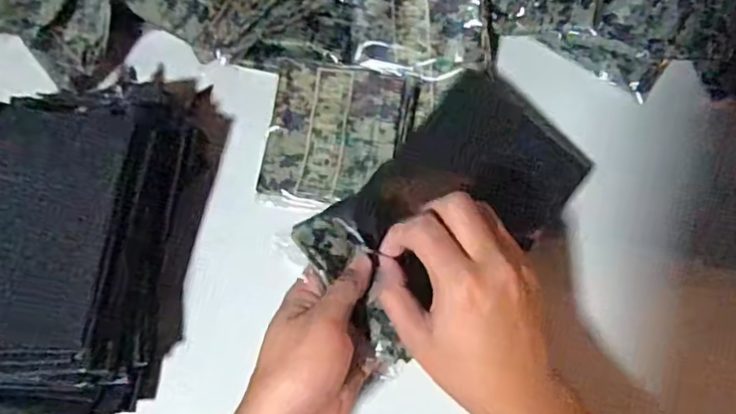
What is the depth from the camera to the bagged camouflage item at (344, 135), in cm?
51.2
